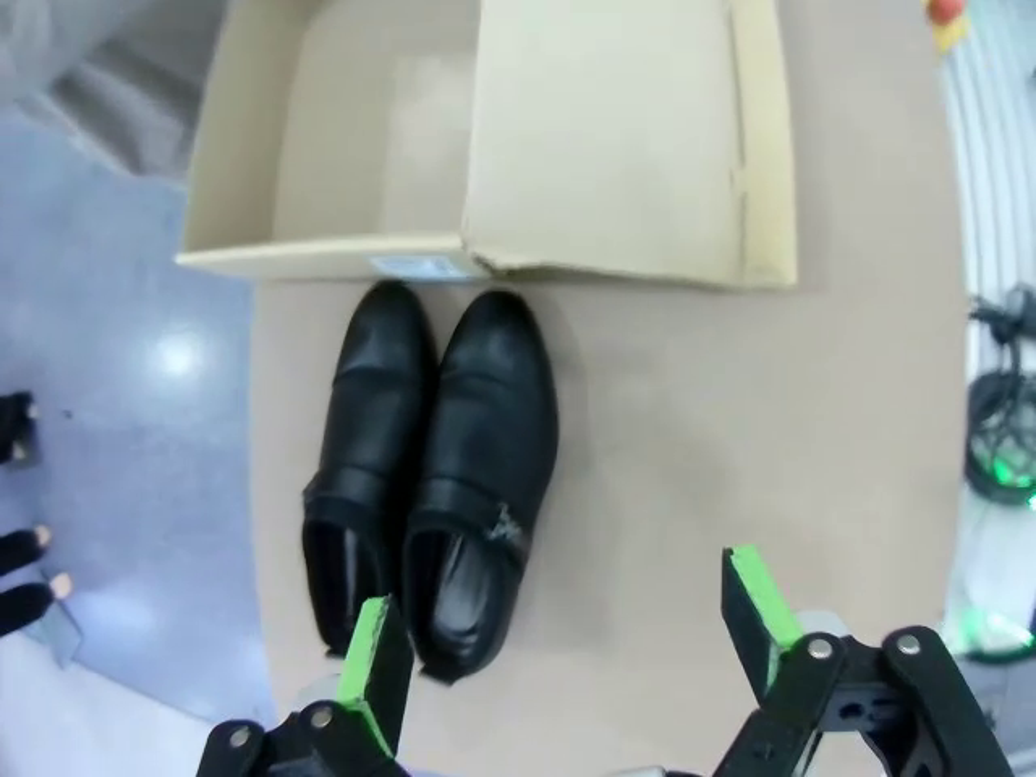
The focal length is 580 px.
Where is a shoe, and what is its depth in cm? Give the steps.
Location: (491, 449)
Endpoints: (442, 681), (521, 299)
Apparent size = sqrt((521 - 442)^2 + (681 - 299)^2) = 390 px
Actual size ≈ 26.9 cm
Depth = focal length * actual size / apparent size = 580 * 26.9 / 390 = 40.0 cm
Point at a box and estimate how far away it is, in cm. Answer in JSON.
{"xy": [405, 138], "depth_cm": 43.3}
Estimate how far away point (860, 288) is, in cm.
38.6
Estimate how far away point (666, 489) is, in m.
0.421
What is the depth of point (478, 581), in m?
0.392
